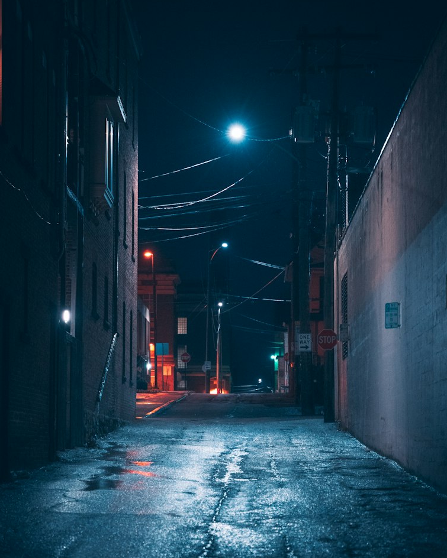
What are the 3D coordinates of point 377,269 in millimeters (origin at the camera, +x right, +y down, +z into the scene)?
(2967, -176, 17516)

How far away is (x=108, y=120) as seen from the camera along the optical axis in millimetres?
22853

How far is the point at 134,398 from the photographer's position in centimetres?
3017

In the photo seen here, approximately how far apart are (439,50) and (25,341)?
7.66m

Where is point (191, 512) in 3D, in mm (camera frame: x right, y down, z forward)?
(-332, 2426, 9346)

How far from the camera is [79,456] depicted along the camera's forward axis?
17.1 m

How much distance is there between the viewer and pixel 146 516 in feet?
29.6

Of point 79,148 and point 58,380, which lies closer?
point 58,380

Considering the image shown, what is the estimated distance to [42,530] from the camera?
8.27 meters

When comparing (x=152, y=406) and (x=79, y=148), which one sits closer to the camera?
(x=79, y=148)

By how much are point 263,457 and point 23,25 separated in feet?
27.4

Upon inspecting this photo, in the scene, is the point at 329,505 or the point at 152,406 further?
the point at 152,406

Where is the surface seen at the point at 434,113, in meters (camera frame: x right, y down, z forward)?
(2.67, -2.09, 11.57)

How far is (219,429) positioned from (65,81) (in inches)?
422

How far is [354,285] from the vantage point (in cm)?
2221

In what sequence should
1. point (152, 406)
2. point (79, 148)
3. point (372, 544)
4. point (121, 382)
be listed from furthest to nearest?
point (152, 406)
point (121, 382)
point (79, 148)
point (372, 544)

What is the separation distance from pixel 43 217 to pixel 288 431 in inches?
414

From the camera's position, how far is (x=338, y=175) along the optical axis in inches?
1158

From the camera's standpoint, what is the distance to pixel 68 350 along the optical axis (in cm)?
1865

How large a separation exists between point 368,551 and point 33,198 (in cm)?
982

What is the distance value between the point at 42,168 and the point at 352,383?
10320 mm

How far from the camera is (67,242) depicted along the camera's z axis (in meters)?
19.9

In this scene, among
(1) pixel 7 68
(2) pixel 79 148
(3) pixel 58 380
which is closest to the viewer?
(1) pixel 7 68
